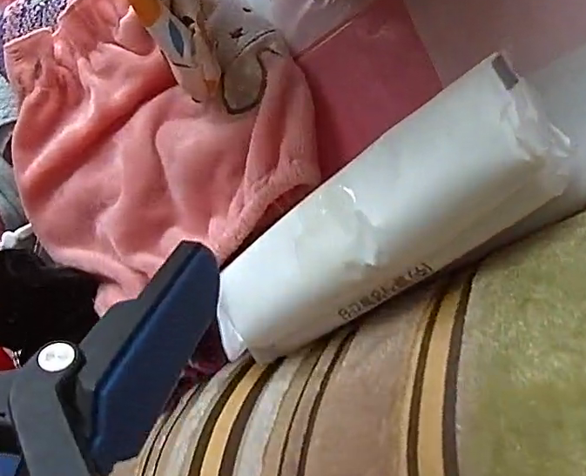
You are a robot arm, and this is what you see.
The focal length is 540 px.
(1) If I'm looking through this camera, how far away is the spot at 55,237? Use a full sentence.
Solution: Looking through the camera, the spot at 55,237 is about 237 millimetres away.
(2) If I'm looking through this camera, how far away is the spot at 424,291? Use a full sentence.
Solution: Looking through the camera, the spot at 424,291 is about 166 millimetres away.
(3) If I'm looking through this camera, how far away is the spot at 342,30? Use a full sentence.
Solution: Looking through the camera, the spot at 342,30 is about 188 millimetres away.
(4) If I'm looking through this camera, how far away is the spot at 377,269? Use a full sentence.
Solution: Looking through the camera, the spot at 377,269 is about 146 millimetres away.
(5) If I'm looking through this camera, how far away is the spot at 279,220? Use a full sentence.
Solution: Looking through the camera, the spot at 279,220 is about 190 millimetres away.
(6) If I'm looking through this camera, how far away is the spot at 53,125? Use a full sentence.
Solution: Looking through the camera, the spot at 53,125 is about 239 millimetres away.
